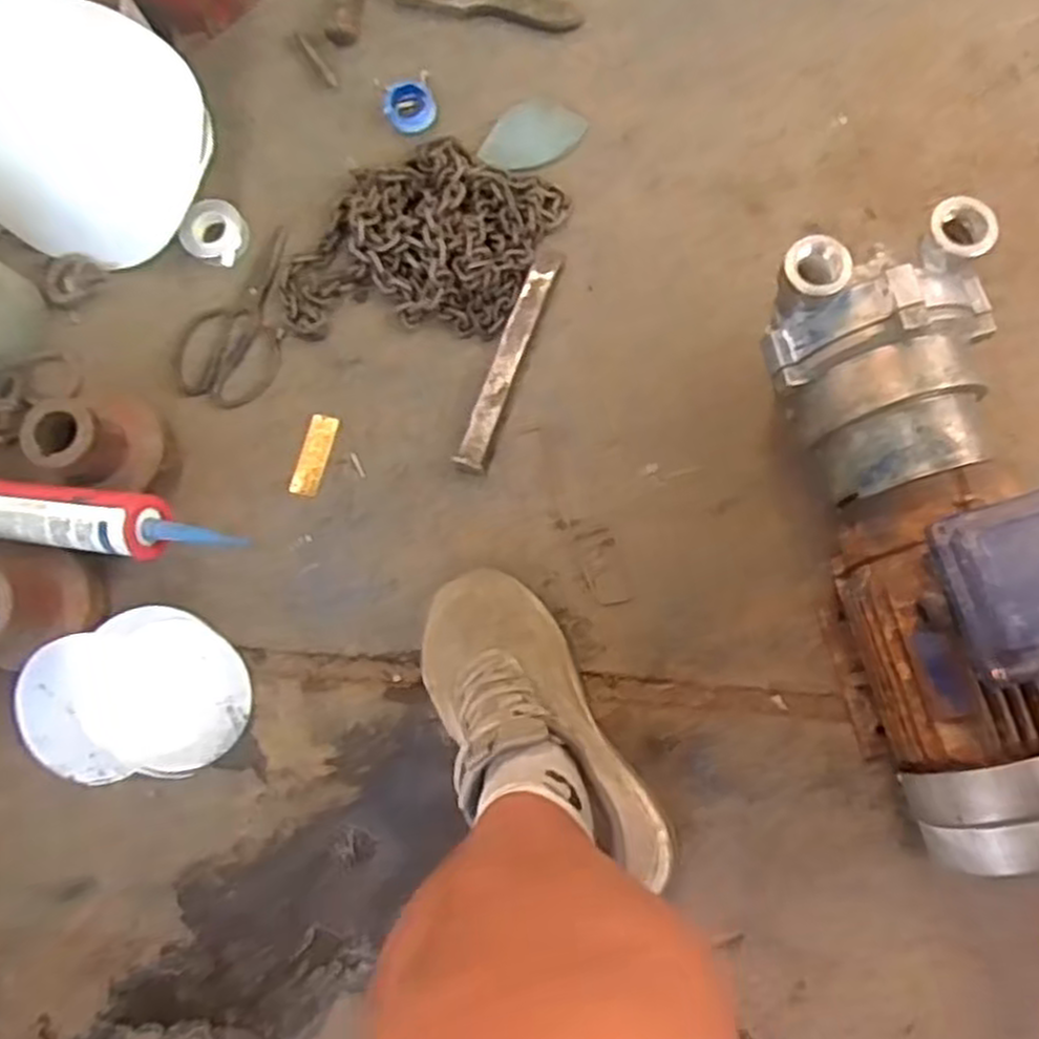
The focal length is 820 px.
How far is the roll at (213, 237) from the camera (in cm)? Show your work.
Edge pixels: (185, 217), (245, 248)
True size ≈ 6.5 cm
Size in the image = √((245 - 185)² + (248 - 217)²) = 68 px
Depth = focal length × true size / size in the image = 820 × 6.5 / 68 = 78.4 cm
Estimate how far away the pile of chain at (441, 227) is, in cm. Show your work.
Edge pixels: (283, 327), (568, 200)
True size ≈ 29.6 cm
Size in the image = √((568 - 283)² + (327 - 200)²) = 312 px
Depth = focal length × true size / size in the image = 820 × 29.6 / 312 = 77.8 cm
